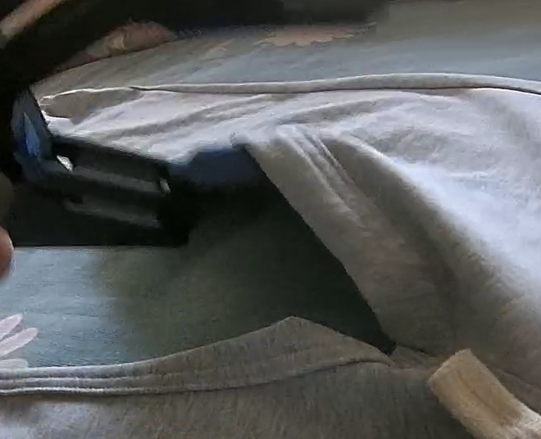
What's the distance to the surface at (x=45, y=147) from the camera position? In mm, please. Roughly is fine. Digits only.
182

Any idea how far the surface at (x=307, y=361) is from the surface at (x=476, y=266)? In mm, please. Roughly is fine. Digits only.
60

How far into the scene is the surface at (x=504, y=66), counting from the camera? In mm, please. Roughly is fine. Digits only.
422

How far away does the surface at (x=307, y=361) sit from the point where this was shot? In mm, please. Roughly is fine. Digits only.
188

